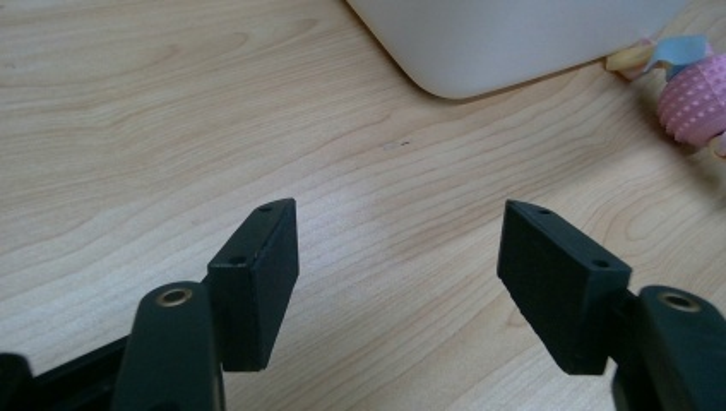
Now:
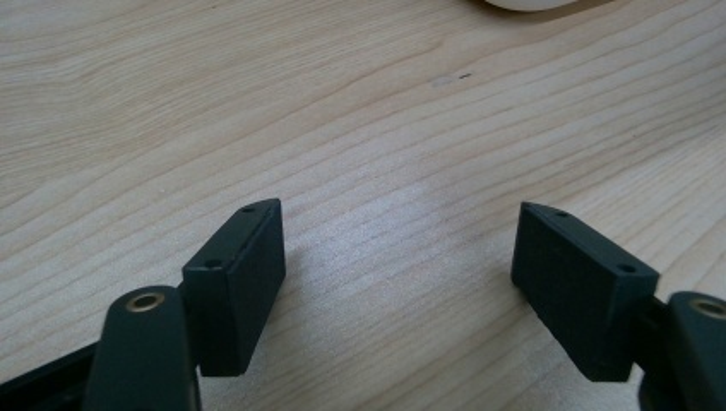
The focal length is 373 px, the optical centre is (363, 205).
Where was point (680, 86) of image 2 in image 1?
[537, 159]
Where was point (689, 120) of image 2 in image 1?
[539, 183]
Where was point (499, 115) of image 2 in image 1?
[426, 174]
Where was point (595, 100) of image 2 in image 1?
[486, 166]
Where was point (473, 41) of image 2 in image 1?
[411, 116]
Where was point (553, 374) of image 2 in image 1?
[451, 339]
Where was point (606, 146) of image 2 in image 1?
[491, 199]
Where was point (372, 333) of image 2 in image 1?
[346, 318]
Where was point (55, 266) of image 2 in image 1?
[120, 275]
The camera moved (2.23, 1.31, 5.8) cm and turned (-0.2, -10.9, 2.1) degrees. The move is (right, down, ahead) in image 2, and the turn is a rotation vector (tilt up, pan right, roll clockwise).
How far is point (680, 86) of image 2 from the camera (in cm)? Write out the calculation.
Match in image 1: (537, 159)
Lens distortion: small
Corrected for the turn = (537, 159) rotated by (0.2, 10.9, -2.1) degrees = (631, 144)
Shift in y = 144 - 86 = 58 px
Pixels from centre = 144 - 205 = -61 px
Depth = (focal length * move down - pixels from centre * move ahead) / shift = (373 * 1.31 - (-61) * 5.8) / 58 = (488.63 - (-353.8)) / 58 = 842.43 / 58 = 14.5 cm
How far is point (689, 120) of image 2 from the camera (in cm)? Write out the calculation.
Match in image 1: (539, 183)
Lens distortion: small
Corrected for the turn = (539, 183) rotated by (0.2, 10.9, -2.1) degrees = (635, 170)
Shift in x = 635 - 689 = -54 px
Pixels from centre = 635 - 363 = 272 px
Depth = (focal length * move right - pixels from centre * move ahead) / shift = (373 * 2.23 - 272 * 5.8) / (-54) = (831.79 - 1577.6) / (-54) = -745.81 / (-54) = 13.8 cm
